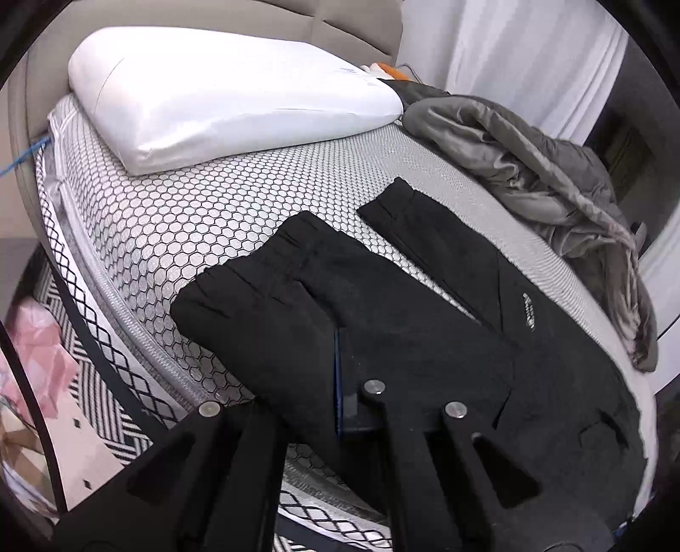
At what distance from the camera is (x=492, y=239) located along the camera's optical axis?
0.421 meters

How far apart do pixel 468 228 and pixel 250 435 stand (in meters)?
0.392

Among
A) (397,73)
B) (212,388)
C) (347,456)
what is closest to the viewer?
(347,456)

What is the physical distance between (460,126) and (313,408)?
0.757 meters

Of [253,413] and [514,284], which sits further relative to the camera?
[514,284]

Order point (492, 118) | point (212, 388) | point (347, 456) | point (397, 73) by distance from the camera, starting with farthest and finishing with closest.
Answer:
point (397, 73), point (492, 118), point (212, 388), point (347, 456)

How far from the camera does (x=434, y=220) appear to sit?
1.067 ft

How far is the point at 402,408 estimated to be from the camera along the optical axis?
7.2 cm

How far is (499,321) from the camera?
0.253 meters

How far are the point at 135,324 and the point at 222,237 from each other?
91 mm

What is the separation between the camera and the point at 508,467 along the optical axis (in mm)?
42

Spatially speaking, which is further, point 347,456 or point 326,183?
point 326,183

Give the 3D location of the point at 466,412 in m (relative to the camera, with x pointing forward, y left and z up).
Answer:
(0.067, -0.041, -0.043)

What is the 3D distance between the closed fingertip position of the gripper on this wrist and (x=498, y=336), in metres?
0.201

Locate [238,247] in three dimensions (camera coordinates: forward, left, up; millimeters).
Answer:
(184, 71, 20)

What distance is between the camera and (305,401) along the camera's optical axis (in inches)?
3.17

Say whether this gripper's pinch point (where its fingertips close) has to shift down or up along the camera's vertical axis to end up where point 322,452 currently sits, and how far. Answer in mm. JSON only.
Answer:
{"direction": "down", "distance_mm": 22}

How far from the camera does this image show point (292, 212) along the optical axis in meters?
0.238

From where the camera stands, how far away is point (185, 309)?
4.55 inches

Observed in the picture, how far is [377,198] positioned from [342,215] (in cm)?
6.9

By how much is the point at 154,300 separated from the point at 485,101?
2.650 feet

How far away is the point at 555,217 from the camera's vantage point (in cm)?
53.5

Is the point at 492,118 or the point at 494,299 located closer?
the point at 494,299

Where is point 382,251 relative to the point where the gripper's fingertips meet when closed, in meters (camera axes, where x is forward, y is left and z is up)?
(0.127, -0.048, 0.059)

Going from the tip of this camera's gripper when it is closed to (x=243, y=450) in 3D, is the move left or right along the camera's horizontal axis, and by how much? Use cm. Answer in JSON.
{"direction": "left", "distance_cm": 2.4}

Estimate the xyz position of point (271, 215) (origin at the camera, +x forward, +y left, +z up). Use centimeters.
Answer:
(22.3, 5.6, 5.3)
